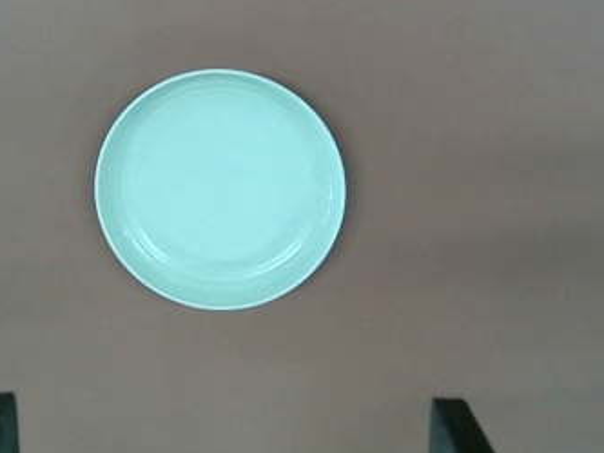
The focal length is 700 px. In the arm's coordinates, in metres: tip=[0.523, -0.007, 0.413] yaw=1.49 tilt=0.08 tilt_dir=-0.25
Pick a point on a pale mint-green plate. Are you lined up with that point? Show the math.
Pale mint-green plate: pixel (222, 173)
Where the gripper would land: (265, 132)
Error right in the picture: about -0.035 m
Error up in the picture: about -0.034 m
Picture right, in the arm's axes = (cos(yaw), sin(yaw)) = (cos(1.49), sin(1.49)) = (0.081, 0.997)
Picture up, in the arm's axes = (-sin(yaw), cos(yaw)) = (-0.997, 0.081)
Move = error right * picture right + error up * picture up = -0.035 * (0.081, 0.997) + (-0.034) * (-0.997, 0.081) = (0.031, -0.038) m
New position = tip + move = (0.523, -0.007) + (0.031, -0.038) = (0.554, -0.045) m
Length of the move = sqrt(0.031^2 + (-0.038)^2) = 0.049 m
Lined up (within 0.02 m)? 0.049 >= 0.02, so no
